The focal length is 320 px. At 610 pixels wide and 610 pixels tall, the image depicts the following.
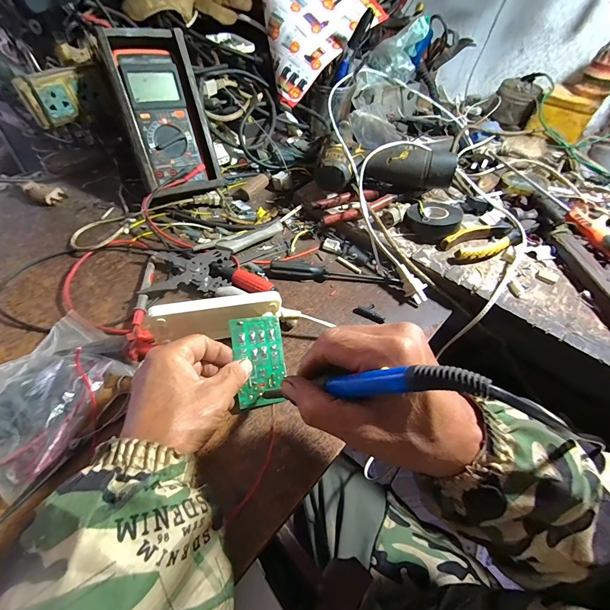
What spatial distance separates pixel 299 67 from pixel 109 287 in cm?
49.0

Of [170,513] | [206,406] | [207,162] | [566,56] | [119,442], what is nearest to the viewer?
[170,513]

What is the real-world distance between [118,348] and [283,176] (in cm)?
36.9

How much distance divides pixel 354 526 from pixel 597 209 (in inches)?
25.59

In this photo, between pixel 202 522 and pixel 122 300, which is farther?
pixel 122 300

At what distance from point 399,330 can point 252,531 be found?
19.4 centimetres

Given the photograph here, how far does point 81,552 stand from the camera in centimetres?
16.4

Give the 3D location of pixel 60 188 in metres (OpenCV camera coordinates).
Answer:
(-0.357, -0.169, 0.472)

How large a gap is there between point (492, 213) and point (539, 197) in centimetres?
7.2

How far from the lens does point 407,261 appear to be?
0.42 metres

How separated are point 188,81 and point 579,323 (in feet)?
1.95

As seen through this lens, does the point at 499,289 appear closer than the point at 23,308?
No

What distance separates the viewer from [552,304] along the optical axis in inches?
15.52

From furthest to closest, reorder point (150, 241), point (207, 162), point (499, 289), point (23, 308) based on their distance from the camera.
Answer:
point (207, 162), point (150, 241), point (499, 289), point (23, 308)

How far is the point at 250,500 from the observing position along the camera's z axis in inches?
10.37

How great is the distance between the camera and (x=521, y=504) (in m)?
0.19

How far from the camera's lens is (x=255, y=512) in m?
0.26

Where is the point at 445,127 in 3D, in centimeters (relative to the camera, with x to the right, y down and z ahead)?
(29.6, -37.2, 67.9)

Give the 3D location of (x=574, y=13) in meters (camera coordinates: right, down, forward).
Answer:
(0.556, -0.601, 0.666)

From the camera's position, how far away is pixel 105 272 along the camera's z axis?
397 mm

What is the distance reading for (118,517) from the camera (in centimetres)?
18.1

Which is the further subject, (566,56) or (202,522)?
(566,56)

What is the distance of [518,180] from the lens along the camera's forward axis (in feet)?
1.72
